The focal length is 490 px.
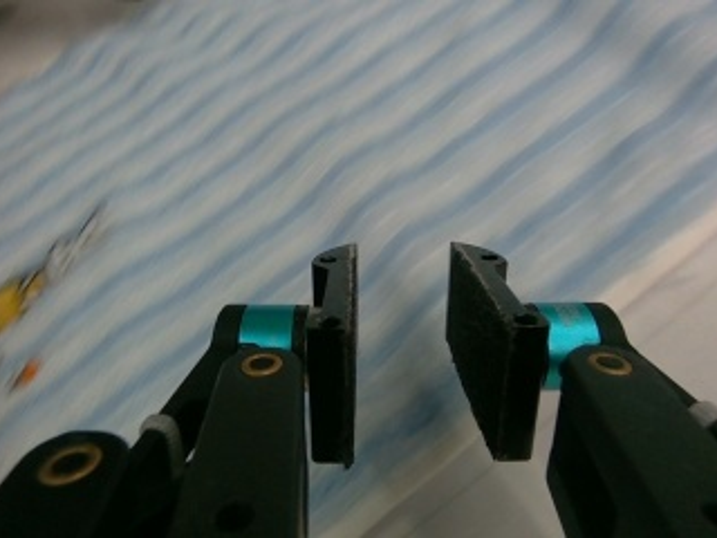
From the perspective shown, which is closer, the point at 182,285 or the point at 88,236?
the point at 182,285

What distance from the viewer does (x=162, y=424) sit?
6.2 centimetres

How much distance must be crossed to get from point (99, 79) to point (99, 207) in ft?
0.273

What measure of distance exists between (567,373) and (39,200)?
20.5cm

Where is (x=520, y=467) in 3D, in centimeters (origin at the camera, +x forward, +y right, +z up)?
(10.7, 3.6, -4.4)

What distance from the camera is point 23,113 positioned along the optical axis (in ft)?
0.748

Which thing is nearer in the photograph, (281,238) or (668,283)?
(668,283)

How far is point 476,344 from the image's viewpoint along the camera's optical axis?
0.084 meters

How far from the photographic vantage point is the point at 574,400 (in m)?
0.062

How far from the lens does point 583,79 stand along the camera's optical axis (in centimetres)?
15.8

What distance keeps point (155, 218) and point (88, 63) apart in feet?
0.396

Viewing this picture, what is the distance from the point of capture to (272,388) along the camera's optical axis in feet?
0.204

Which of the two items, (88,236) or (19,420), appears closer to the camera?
(19,420)

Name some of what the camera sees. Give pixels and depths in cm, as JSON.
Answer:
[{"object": "striped cloth", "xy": [328, 135], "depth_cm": 17.2}]

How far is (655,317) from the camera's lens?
0.116m

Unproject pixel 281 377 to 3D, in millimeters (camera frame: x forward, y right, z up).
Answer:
(64, -10, -14)

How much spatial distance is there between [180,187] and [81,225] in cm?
4.1

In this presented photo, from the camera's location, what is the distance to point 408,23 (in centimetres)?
19.3
